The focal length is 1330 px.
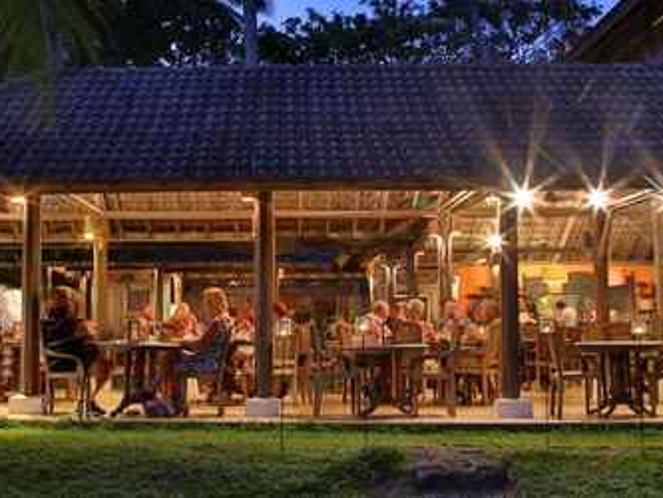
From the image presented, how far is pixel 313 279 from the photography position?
21.7m

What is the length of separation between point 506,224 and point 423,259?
8.94 m

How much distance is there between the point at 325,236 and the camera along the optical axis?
17.9 meters

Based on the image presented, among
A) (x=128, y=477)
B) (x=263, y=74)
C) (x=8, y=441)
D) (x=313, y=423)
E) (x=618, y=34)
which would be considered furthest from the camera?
(x=618, y=34)

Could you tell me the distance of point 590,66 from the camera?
46.5ft

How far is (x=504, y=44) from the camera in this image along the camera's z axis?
3290 cm

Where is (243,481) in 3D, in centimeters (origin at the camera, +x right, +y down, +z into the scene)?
(-49, 129, 743)

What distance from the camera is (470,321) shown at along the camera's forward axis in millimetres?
13563

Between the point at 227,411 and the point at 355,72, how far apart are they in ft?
14.0

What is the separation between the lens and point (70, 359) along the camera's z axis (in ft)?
36.2

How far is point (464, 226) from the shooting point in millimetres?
18668

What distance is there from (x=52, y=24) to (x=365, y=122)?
766 centimetres

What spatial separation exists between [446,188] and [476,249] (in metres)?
9.87

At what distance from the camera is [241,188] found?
11073 mm

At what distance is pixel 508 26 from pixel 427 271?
1388 cm

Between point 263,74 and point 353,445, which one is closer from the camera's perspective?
point 353,445

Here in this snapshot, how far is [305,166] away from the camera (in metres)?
11.3

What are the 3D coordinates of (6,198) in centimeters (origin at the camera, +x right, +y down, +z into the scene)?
(-307, -48, 1245)

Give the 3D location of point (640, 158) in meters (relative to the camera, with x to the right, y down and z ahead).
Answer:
(2.64, -0.78, 11.79)

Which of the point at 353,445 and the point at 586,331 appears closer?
the point at 353,445

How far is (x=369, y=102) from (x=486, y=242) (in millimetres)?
7006

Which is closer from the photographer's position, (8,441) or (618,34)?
(8,441)

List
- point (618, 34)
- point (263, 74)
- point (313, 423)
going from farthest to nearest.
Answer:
point (618, 34) > point (263, 74) > point (313, 423)
